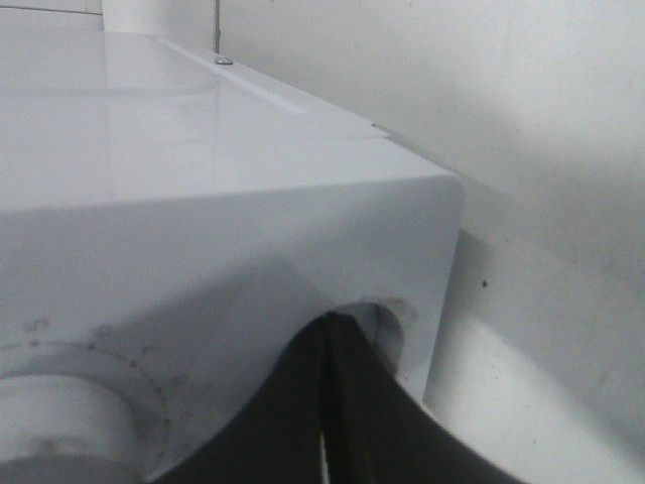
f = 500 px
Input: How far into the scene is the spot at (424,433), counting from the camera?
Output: From where the picture was taken, the spot at (424,433) is about 7.1 cm away.
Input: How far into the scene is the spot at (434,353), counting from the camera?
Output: From where the picture was taken, the spot at (434,353) is about 15.7 cm away.
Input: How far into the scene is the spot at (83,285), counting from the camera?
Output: From where the picture was taken, the spot at (83,285) is about 8.0 cm away.
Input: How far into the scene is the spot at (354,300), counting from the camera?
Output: From where the picture was taken, the spot at (354,300) is about 10.9 cm away.
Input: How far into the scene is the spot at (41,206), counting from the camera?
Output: From where the picture was taken, the spot at (41,206) is about 7.4 cm away.
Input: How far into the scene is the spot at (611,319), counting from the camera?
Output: From where the picture was taken, the spot at (611,319) is about 10.6 cm away.
